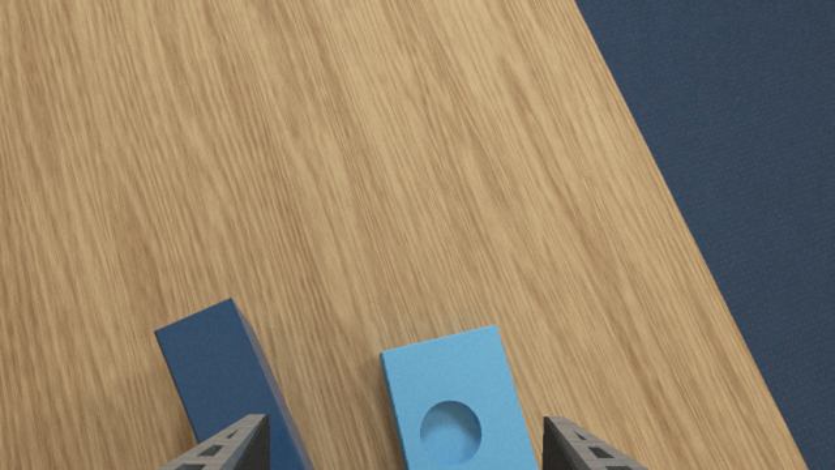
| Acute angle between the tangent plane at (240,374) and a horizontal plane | 0° |
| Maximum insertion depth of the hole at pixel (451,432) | 7 mm |
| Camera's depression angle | 70° |
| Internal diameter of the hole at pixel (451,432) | 24 mm |
